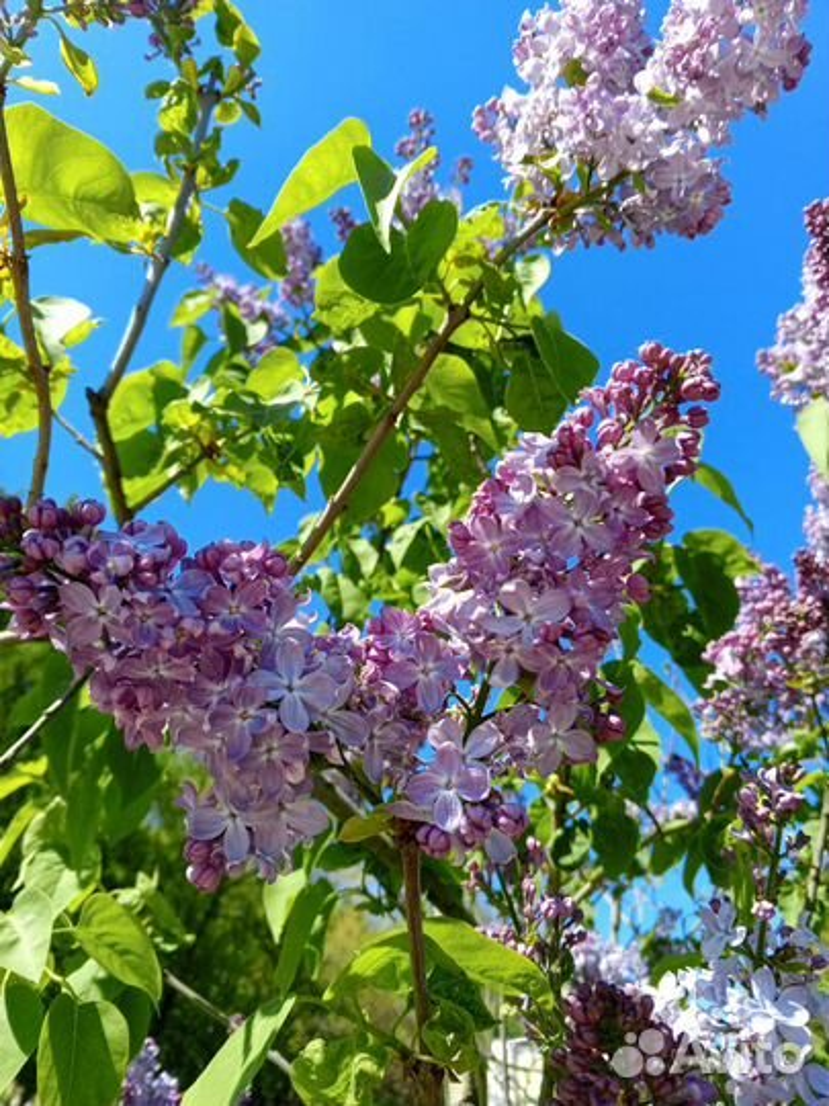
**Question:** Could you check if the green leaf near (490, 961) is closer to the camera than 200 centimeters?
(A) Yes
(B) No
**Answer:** A

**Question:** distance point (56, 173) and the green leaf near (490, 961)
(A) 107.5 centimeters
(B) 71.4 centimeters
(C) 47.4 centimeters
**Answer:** C

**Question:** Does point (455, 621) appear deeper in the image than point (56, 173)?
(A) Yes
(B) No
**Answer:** B

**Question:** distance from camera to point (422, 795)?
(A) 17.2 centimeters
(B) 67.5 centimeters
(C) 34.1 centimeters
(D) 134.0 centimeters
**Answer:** B

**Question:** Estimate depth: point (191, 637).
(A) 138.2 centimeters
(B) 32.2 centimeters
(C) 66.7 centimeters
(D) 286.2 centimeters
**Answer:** C

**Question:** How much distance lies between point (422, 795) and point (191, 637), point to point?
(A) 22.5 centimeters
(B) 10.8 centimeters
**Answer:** B

